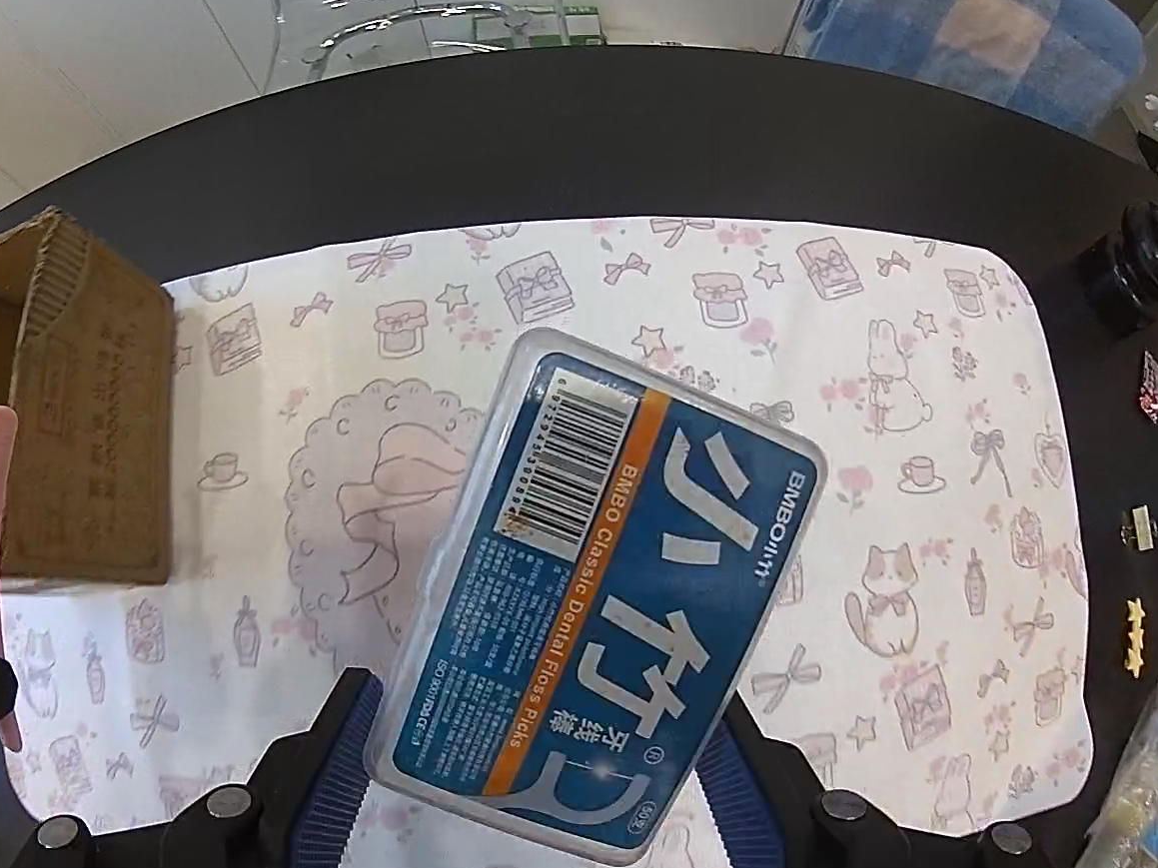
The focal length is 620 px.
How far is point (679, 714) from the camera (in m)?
0.097
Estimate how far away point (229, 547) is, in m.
0.326
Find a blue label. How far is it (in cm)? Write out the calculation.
Location: (637, 525)
Edges: (465, 556), (739, 666)
Apparent size = √((739 - 465)² + (666 - 556)²) = 295 px
Real size ≈ 4.8 cm
Distance = focal length · real size / apparent size = 620 · 4.8 / 295 = 10.1 cm
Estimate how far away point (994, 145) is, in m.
0.333
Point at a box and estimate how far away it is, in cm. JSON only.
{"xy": [49, 327], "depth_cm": 22.5}
